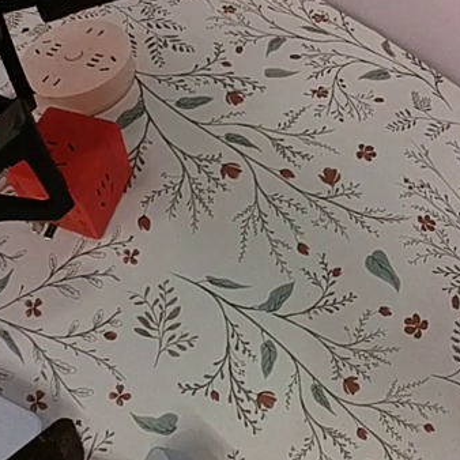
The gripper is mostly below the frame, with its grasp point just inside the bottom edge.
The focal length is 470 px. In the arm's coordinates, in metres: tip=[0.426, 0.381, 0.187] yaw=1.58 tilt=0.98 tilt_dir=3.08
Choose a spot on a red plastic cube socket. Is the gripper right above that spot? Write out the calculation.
Red plastic cube socket: at (87, 149)
Spot straight below the gripper: (246, 457)
Gap right in the picture ≈ -0.101 m
Gap up in the picture ≈ 0.170 m
Picture right, in the arm's axes = (cos(yaw), sin(yaw)) = (cos(1.58), sin(1.58)) = (-0.009, 1.000)
Picture up, in the arm's axes = (-sin(yaw), cos(yaw)) = (-1.000, -0.009)
Move = gap right × picture right + gap up × picture up = -0.101 × (-0.009, 1.000) + 0.170 × (-1.000, -0.009) = (-0.169, -0.103) m
Target = tip + move = (0.426, 0.381) + (-0.169, -0.103) = (0.257, 0.278) m
Length of the move = √((-0.169)² + (-0.103)²) = 0.198 m
Lined up (within 0.02 m)? 0.198 ≥ 0.02, so no
